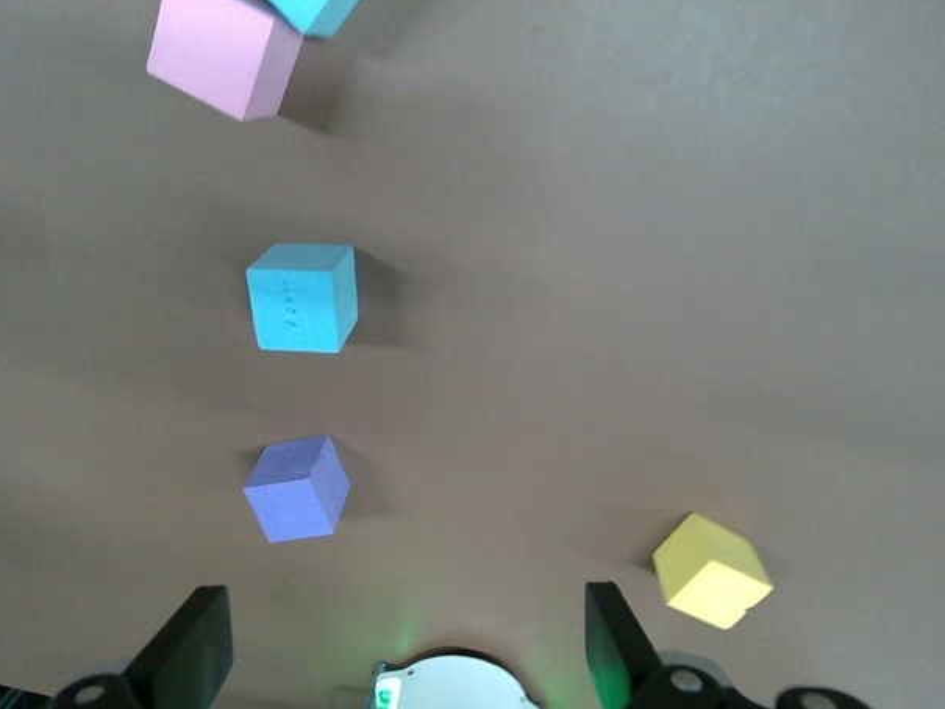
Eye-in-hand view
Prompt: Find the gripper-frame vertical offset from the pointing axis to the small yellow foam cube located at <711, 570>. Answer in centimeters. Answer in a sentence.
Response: The gripper's vertical error to the small yellow foam cube located at <711, 570>, expressed in its own frame, is 13.5 centimeters down.

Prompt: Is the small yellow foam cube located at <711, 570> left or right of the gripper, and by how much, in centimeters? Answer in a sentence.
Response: The arm's lateral step to align the jaws with the small yellow foam cube located at <711, 570> is 22.6 centimeters to the right.

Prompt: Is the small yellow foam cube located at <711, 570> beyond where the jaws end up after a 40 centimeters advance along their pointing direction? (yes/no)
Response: No.

